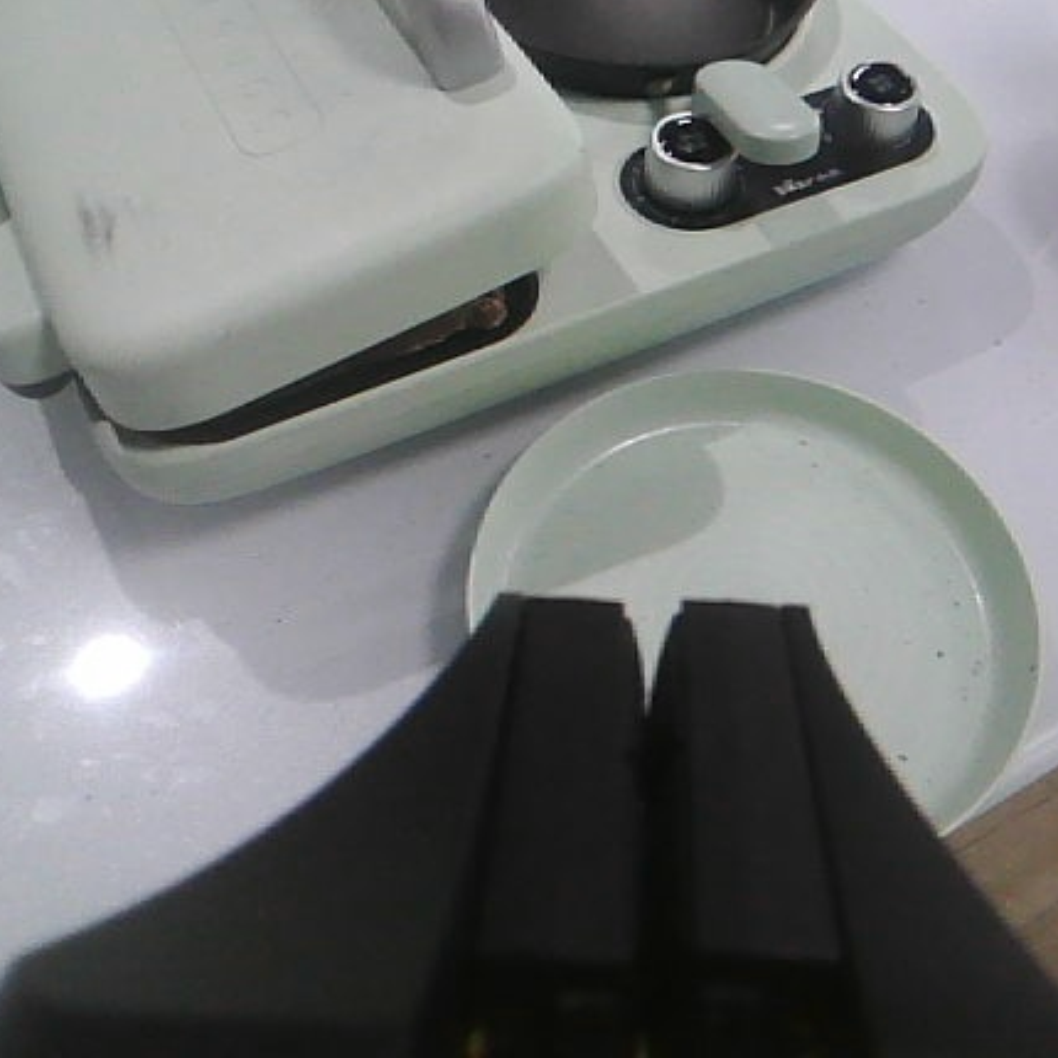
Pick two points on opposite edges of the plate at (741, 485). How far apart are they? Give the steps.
True span ≈ 18.2 cm
Opposite edges: (529, 450), (1036, 673)
Apparent span = sqrt((1036 - 529)^2 + (673 - 450)^2) = 554 px
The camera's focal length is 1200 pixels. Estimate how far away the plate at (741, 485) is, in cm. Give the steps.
Distance from the camera = focal length * true span / apparent span = 1200 * 18.2 / 554 = 39.4 cm
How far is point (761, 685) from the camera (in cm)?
10.0
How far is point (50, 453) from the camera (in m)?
0.430
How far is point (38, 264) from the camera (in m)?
0.354
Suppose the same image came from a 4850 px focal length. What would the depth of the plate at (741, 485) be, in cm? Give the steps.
Distance from the camera = focal length * true span / apparent span = 4850 * 18.2 / 554 = 159.3 cm
